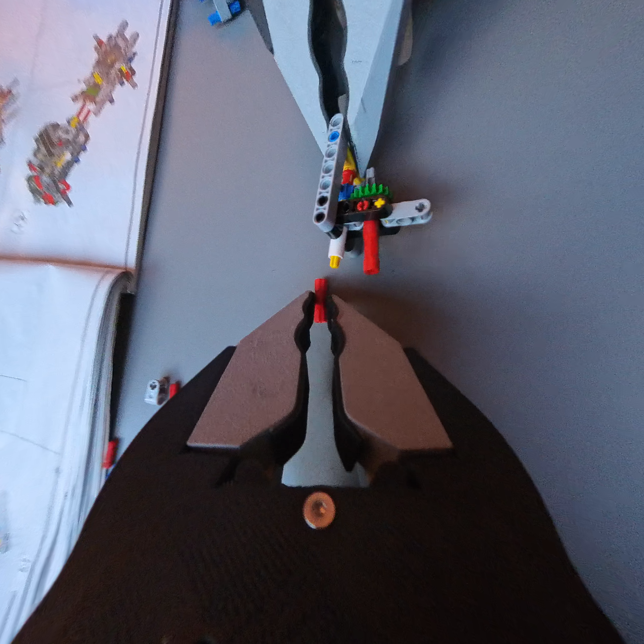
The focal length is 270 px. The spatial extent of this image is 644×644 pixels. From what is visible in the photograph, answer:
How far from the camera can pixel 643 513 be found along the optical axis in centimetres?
11.6

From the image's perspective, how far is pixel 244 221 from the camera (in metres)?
0.173

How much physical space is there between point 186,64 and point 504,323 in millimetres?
276

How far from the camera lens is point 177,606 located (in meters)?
0.039

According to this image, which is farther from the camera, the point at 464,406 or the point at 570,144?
the point at 570,144

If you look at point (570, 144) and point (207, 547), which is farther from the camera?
point (570, 144)

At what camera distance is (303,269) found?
161 mm

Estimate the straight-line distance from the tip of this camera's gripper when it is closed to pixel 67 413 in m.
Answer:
0.170

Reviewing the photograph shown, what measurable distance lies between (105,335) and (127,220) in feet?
0.262

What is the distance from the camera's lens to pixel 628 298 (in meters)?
0.129

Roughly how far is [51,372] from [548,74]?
33.9 cm

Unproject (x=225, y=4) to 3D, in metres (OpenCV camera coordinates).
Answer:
(-0.066, -0.217, 0.184)

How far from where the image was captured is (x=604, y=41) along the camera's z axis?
0.147 meters

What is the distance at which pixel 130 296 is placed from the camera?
0.593 ft

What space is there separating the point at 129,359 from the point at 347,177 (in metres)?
0.173

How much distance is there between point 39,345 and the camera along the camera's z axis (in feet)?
0.557

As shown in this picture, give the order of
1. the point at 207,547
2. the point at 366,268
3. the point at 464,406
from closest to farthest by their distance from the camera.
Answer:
the point at 207,547 < the point at 464,406 < the point at 366,268

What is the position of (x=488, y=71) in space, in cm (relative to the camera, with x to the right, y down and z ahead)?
(9.6, -14.5, 15.6)

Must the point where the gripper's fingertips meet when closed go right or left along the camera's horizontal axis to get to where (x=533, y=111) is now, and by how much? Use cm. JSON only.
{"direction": "right", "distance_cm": 11.7}

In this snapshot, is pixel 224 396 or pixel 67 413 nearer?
pixel 224 396

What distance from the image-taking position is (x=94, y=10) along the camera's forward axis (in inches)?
8.57

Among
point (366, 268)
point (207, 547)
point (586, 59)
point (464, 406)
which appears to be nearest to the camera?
point (207, 547)

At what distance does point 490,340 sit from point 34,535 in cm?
28.7

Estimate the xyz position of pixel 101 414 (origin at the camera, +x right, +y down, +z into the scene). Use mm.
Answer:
(-134, 56, 164)

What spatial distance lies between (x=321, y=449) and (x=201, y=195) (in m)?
0.177

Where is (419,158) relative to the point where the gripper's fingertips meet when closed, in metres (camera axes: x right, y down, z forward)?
(0.057, -0.080, 0.005)

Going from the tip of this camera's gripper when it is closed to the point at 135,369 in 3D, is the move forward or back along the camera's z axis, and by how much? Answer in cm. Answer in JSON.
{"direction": "forward", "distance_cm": 2.0}
